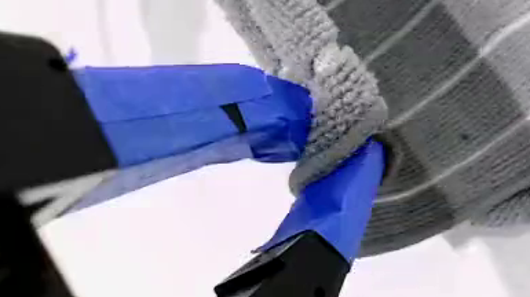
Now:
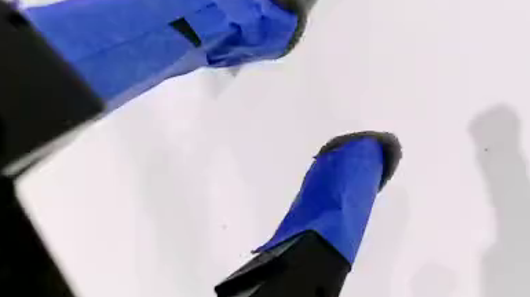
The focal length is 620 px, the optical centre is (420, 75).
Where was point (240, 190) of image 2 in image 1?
[288, 200]
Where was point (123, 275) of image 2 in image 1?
out of view
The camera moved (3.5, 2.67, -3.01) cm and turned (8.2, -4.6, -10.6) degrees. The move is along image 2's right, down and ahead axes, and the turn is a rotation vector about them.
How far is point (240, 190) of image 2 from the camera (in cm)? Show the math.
Same point in image 1: (288, 200)
Lens distortion: small
With the camera's turn undone = (288, 200) rotated by (-8.2, 4.6, 10.6) degrees = (306, 270)
Parallax in y = 270 - 190 = 80 px
Pixels from centre = 270 - 75 = 195 px
Depth = (focal length × move down - pixels from centre × move ahead) / parallax = (620 × 2.67 - 195 × (-3.01)) / 80 = (1655.4 - (-586.95)) / 80 = 2242.35 / 80 = 28.0 cm
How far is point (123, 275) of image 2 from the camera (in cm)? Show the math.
Same point in image 1: out of view, so can't triangulate
Estimated depth ≈ 32.0 cm
